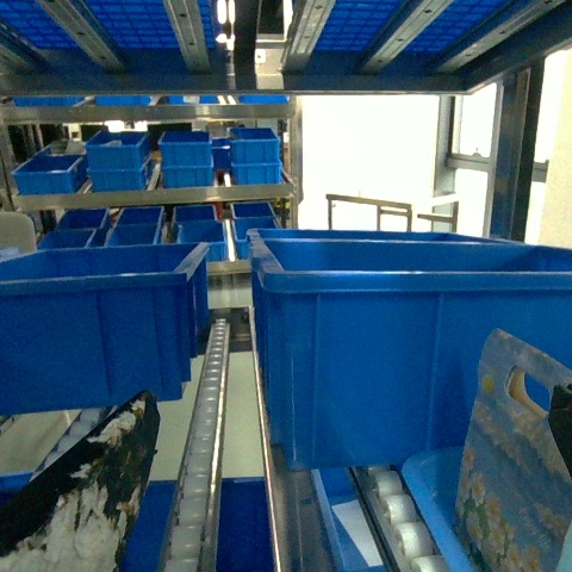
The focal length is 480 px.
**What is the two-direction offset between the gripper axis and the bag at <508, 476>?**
right: 10.2 cm, down: 16.5 cm

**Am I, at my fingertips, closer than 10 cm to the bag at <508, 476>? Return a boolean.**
false

